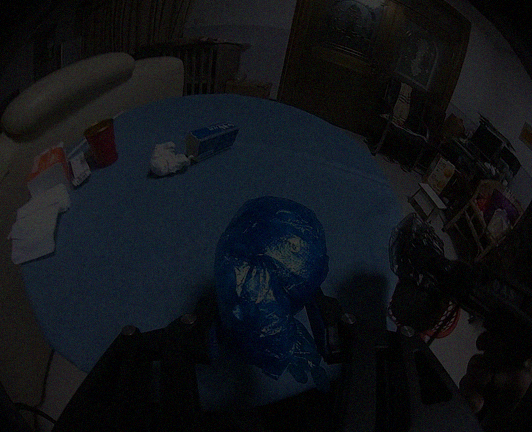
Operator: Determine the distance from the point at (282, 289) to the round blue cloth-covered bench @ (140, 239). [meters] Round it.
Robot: 0.22 metres.
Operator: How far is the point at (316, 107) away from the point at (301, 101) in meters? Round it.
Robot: 0.20 metres.
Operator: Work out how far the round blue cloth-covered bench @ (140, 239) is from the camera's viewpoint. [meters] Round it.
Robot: 0.22 metres.
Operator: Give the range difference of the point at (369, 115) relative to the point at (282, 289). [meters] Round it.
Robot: 2.04 metres.
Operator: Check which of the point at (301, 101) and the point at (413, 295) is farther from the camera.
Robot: The point at (301, 101).
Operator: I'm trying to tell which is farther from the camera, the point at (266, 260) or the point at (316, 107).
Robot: The point at (316, 107).
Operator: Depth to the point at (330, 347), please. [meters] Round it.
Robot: 0.07 metres.
